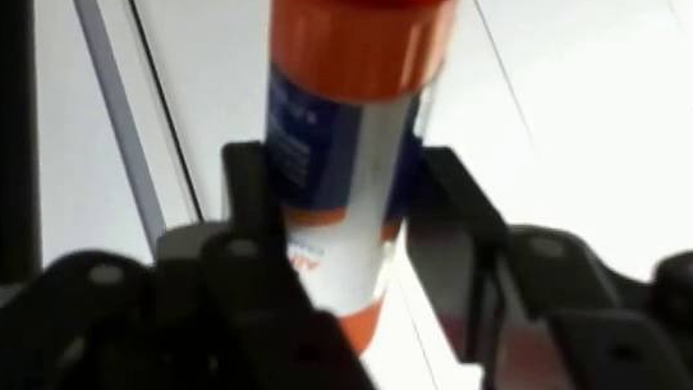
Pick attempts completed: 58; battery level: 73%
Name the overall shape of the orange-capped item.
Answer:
A cylinder
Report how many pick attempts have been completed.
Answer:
58 pick attempts have been completed.
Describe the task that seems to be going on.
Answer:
A gripper seems to be picking up or moving a glue stick.
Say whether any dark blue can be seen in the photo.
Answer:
Yes, there is dark blue.
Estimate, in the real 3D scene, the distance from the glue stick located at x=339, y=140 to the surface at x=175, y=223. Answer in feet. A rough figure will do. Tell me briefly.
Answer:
roughly 7 ft
